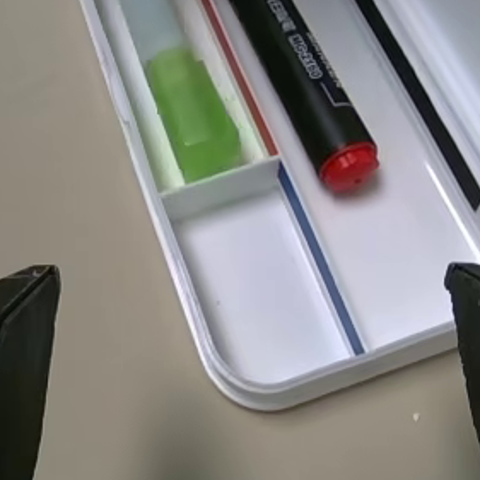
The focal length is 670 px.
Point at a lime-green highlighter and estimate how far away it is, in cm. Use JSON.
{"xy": [202, 132], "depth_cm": 18.6}
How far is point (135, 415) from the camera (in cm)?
17.2
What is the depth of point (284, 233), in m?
0.190
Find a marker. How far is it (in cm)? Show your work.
Location: (342, 152)
Opposite edges: (257, 51), (306, 24)
Size in the image = sqrt((306 - 257)^2 + (51 - 24)^2) = 56 px
Actual size ≈ 1.7 cm
Distance = focal length * actual size / size in the image = 670 * 1.7 / 56 = 20.3 cm
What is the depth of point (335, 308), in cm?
17.8
